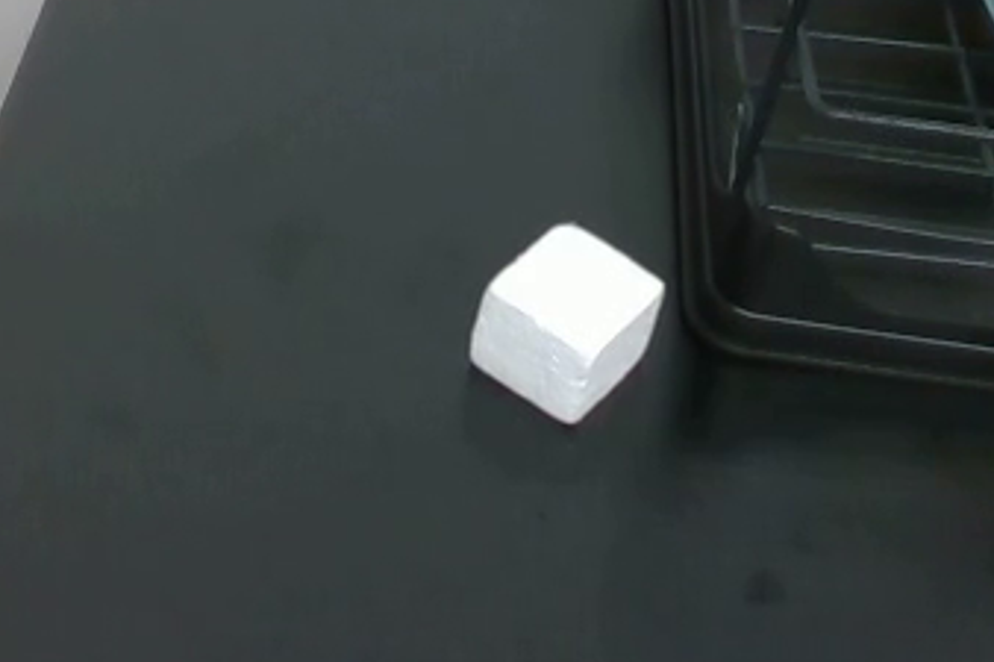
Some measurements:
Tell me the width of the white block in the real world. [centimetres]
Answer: 4.4 centimeters
